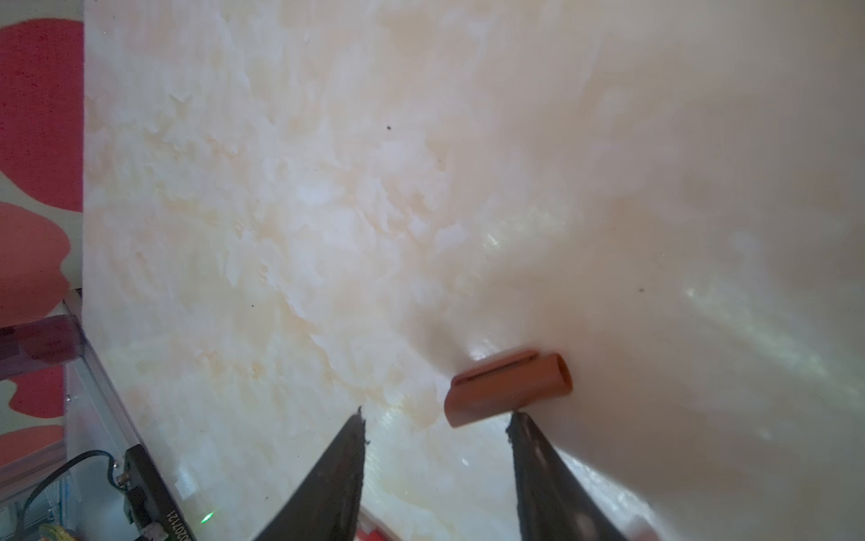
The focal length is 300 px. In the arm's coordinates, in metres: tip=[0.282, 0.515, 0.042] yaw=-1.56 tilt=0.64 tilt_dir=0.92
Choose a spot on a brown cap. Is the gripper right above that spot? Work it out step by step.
Brown cap: pixel (508, 388)
Where the gripper would land: (451, 409)
Error right in the image ≈ 0.019 m
Error up in the image ≈ 0.011 m
Image right, in the arm's axes = (cos(yaw), sin(yaw)) = (cos(-1.56), sin(-1.56)) = (0.011, -1.000)
Image up, in the arm's axes = (-sin(yaw), cos(yaw)) = (1.000, 0.011)
Move = error right × image right + error up × image up = 0.019 × (0.011, -1.000) + 0.011 × (1.000, 0.011) = (0.011, -0.019) m
New position = tip + move = (0.282, 0.515) + (0.011, -0.019) = (0.293, 0.496) m
Length of the move = √(0.011² + (-0.019)²) = 0.022 m
Lined up (within 0.02 m)? 0.022 ≥ 0.02, so no
